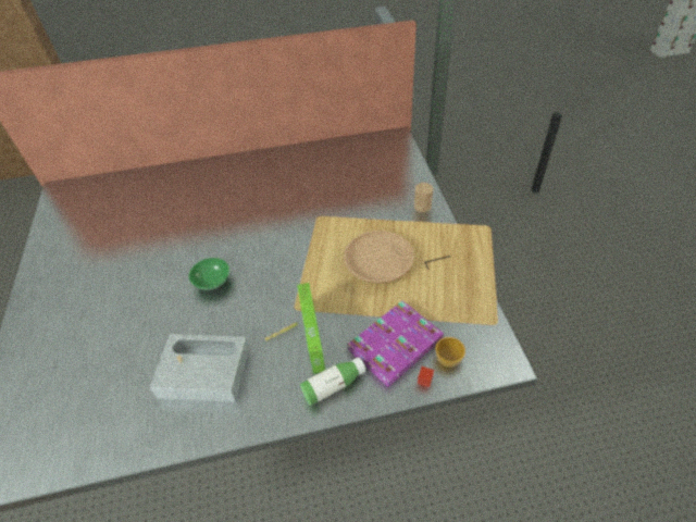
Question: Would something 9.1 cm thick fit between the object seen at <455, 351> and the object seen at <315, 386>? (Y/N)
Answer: Y

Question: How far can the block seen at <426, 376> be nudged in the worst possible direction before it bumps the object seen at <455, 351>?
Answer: 2.7 cm

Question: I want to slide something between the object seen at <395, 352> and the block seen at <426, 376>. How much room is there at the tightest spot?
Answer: 2.1 cm

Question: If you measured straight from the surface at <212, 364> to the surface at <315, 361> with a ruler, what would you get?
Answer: 19.3 cm

